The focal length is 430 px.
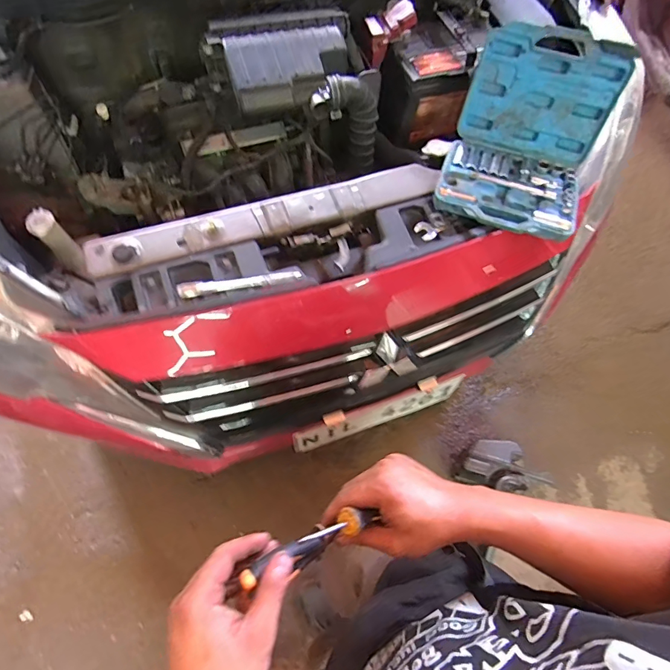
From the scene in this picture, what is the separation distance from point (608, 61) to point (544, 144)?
143mm

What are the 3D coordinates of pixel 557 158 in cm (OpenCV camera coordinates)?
(41.3, -32.8, 79.0)

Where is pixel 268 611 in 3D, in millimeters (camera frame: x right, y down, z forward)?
(-49, 205, 314)

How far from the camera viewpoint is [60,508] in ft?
4.018

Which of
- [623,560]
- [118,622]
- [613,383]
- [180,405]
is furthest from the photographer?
[613,383]

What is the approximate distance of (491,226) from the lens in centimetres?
71.9

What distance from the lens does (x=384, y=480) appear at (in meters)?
0.378

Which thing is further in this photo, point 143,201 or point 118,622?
point 118,622

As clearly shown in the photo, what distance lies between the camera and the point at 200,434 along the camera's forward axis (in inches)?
30.45

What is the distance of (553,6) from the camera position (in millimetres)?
947

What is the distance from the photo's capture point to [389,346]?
0.792m

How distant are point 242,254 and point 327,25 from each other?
475 millimetres

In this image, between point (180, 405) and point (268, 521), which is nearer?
point (180, 405)

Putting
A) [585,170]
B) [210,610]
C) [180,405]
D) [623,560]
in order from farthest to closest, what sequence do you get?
1. [585,170]
2. [180,405]
3. [623,560]
4. [210,610]

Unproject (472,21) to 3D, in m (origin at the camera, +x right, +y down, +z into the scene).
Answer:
(0.306, -0.698, 0.948)

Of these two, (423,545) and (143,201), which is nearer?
(423,545)

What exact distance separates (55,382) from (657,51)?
243.7cm

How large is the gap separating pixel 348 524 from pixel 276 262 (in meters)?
0.513

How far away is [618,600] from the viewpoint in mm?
352

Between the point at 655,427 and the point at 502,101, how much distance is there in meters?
1.325

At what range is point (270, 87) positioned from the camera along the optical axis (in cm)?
76.4

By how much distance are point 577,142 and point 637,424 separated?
3.787 ft

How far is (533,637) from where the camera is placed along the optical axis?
295mm
